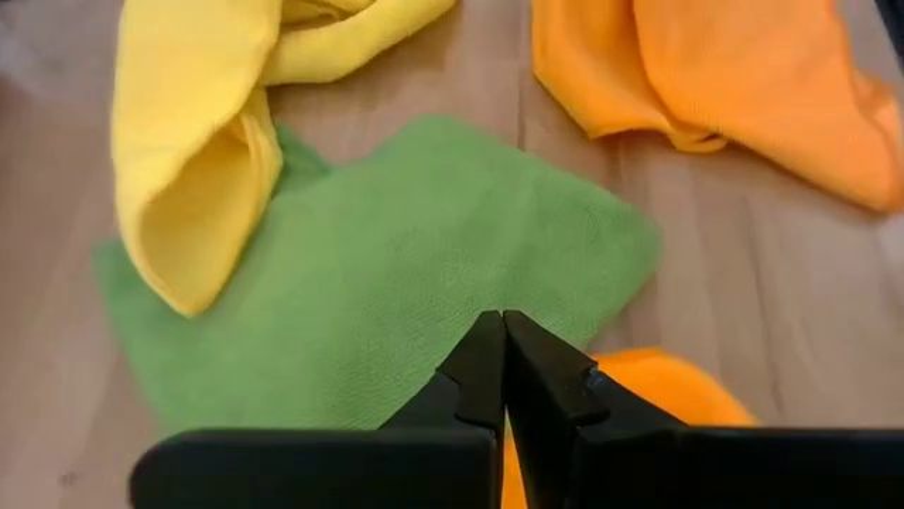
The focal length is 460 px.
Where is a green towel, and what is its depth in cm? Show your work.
Location: (413, 239)
Edges: (127, 357), (581, 179)
Span in pixels = sqrt((581 - 127)**2 + (357 - 179)**2) = 488 px
Real span ~ 22.1 cm
Depth = focal length * real span / span in pixels = 460 * 22.1 / 488 = 20.8 cm
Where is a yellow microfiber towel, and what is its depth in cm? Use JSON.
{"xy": [208, 50], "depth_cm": 23.8}
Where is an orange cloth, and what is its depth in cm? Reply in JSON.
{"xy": [714, 71], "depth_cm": 25.3}
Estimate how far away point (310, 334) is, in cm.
18.3
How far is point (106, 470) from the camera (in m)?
0.194
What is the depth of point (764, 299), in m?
0.223
